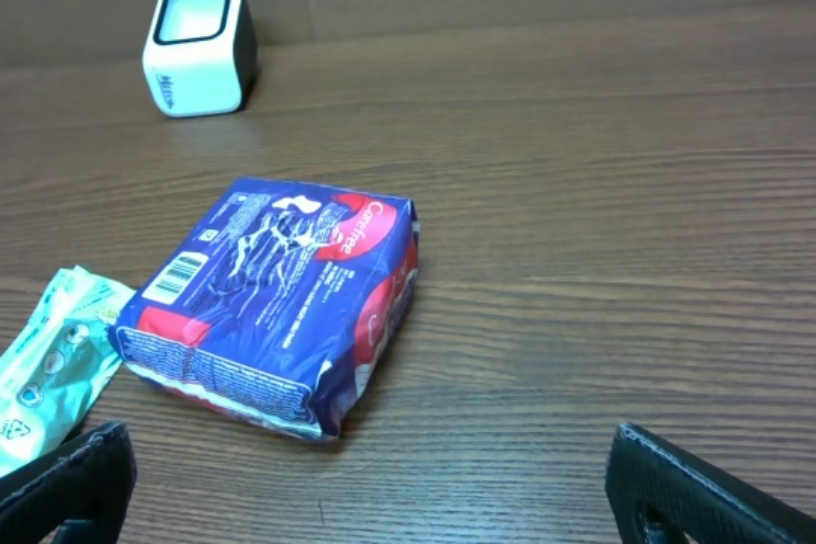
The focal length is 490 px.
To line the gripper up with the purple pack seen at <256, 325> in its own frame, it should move 50 millimetres to the left and 41 millimetres down.
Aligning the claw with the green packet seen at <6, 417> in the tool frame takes 175 millimetres to the left and 92 millimetres down.
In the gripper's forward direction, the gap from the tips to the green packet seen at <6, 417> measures 111 millimetres.
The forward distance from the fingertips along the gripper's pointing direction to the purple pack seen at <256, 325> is 115 millimetres.
